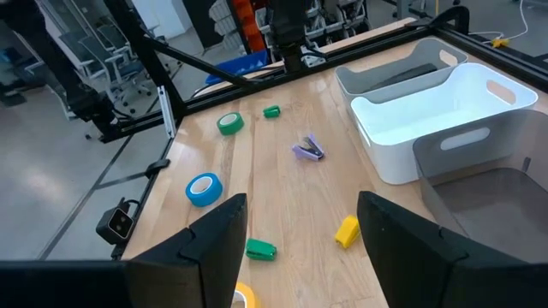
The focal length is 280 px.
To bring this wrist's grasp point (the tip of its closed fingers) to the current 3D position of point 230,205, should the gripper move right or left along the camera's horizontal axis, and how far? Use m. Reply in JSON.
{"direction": "left", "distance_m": 0.025}

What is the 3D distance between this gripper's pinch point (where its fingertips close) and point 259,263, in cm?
28.1

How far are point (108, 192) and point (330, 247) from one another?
2516 millimetres

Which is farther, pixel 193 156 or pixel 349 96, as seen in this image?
pixel 193 156

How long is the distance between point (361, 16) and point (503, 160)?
2156 mm

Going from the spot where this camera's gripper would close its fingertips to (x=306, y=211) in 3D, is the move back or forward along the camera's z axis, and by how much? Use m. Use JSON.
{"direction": "forward", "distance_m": 0.292}

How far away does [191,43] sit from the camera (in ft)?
16.080

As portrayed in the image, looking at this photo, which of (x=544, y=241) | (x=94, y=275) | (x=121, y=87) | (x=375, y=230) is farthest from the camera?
(x=121, y=87)

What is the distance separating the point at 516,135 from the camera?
12.73 inches

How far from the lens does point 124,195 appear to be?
222.4 cm

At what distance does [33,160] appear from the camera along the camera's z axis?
3496 mm

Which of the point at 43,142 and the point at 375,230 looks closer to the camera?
the point at 375,230

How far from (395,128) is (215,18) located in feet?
8.580

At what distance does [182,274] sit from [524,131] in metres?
0.409

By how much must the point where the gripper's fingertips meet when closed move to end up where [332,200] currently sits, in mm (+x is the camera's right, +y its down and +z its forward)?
(74, 49, 292)

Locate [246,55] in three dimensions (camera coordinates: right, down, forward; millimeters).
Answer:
(-297, -1038, 2873)

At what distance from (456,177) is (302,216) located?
0.211 metres

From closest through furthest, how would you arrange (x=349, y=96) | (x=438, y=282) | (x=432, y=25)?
1. (x=438, y=282)
2. (x=349, y=96)
3. (x=432, y=25)

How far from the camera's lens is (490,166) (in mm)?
352

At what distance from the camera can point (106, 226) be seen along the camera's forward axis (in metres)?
0.447

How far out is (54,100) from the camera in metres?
3.887

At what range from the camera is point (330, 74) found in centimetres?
73.2

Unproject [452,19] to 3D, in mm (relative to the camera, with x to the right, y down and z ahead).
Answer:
(447, -340, 683)

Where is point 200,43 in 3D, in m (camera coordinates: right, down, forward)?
(-1.259, -1.898, 4.678)

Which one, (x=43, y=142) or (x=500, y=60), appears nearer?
(x=500, y=60)

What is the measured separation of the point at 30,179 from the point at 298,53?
12.212 ft

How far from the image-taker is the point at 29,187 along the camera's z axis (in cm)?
291.5
